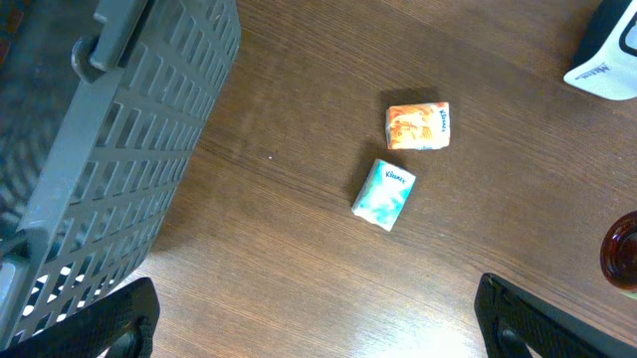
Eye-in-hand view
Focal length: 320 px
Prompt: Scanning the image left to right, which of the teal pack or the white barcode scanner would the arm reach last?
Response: The white barcode scanner.

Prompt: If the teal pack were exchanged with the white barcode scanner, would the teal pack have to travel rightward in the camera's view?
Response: Yes.

